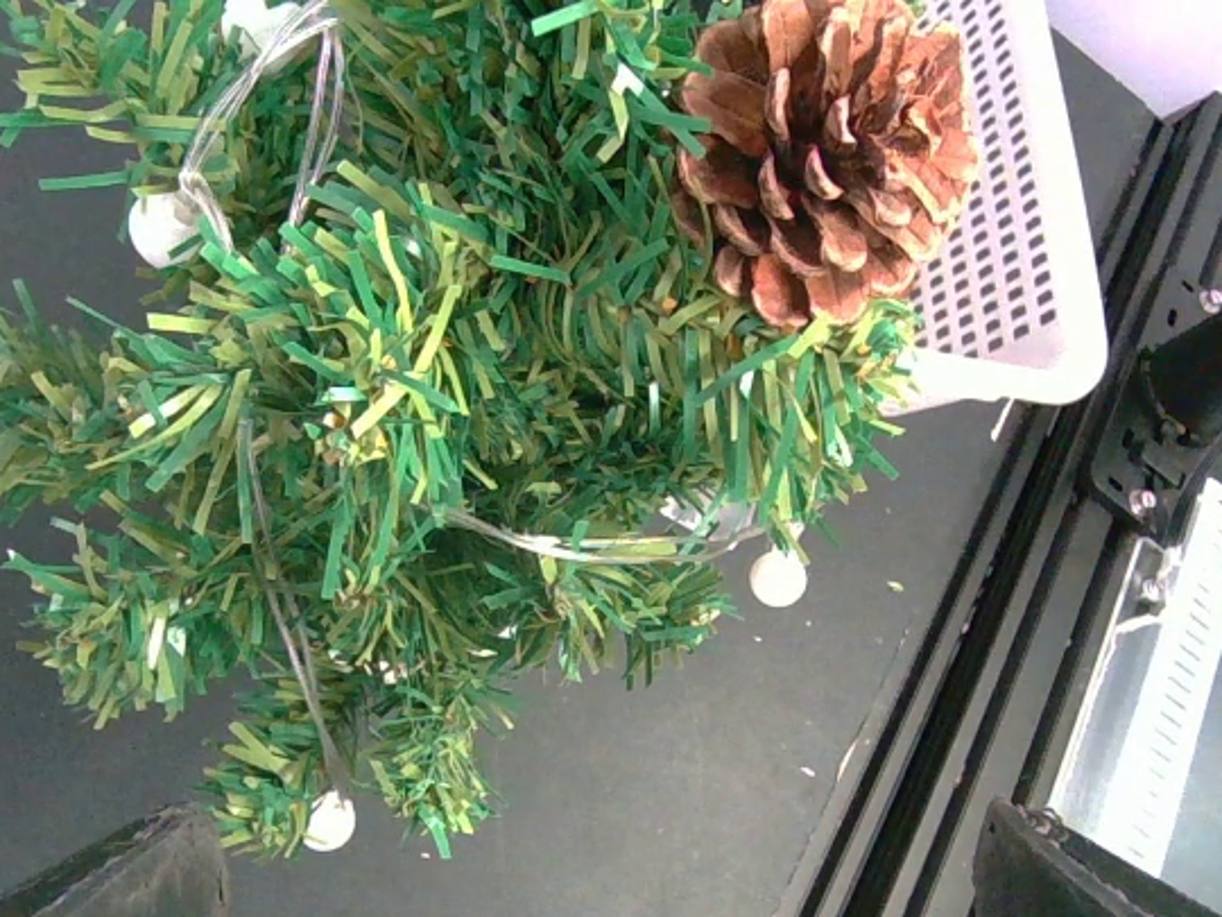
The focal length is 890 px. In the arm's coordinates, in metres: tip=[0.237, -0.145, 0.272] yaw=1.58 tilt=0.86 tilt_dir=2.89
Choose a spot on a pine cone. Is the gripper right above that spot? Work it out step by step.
Pine cone: pixel (824, 150)
Going straight down, the gripper lands at: (405, 883)
Offset right in the image ≈ 0.023 m
Offset up in the image ≈ 0.086 m
Image right, in the arm's axes = (cos(yaw), sin(yaw)) = (cos(1.58), sin(1.58)) = (-0.009, 1.000)
Image up, in the arm's axes = (-sin(yaw), cos(yaw)) = (-1.000, -0.009)
Move = offset right × image right + offset up × image up = 0.023 × (-0.009, 1.000) + 0.086 × (-1.000, -0.009) = (-0.086, 0.022) m
Goal = tip + move = (0.237, -0.145) + (-0.086, 0.022) = (0.151, -0.123) m
Length of the move = √((-0.086)² + 0.022²) = 0.089 m
Lined up (within 0.02 m)? 0.089 ≥ 0.02, so no
